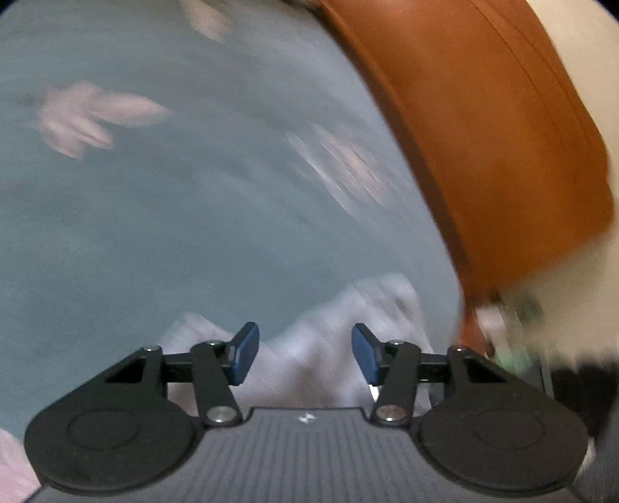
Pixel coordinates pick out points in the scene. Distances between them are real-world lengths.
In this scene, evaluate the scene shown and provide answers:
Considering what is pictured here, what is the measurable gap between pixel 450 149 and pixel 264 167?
53.3cm

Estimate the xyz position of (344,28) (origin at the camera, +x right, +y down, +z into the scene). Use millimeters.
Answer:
(94, -632, 595)

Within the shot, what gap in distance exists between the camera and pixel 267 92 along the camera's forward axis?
32.3 cm

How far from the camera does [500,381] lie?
68 mm

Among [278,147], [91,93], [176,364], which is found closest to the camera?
[176,364]

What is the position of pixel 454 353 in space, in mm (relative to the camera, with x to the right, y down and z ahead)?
(51, 33, 90)

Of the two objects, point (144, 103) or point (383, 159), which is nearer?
point (144, 103)

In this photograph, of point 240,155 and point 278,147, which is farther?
point 278,147

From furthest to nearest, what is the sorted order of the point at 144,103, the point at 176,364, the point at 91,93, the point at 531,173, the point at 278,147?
the point at 531,173 > the point at 278,147 > the point at 144,103 > the point at 91,93 > the point at 176,364

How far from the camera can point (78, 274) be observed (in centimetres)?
12.9

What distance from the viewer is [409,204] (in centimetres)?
55.7

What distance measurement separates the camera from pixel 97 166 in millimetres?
152

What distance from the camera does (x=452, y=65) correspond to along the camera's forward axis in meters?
0.520

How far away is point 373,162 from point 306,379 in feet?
1.305

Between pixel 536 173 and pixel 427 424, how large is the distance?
0.748m

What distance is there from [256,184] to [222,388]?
0.222 m

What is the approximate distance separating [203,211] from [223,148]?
7.4 cm

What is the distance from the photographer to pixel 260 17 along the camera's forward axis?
383mm

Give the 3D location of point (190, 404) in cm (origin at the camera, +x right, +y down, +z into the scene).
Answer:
(-7.1, 8.6, 14.6)

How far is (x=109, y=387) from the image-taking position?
0.188 feet

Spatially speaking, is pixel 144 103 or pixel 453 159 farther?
pixel 453 159

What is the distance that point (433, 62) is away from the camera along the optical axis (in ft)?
1.765

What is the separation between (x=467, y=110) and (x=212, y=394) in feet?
2.425
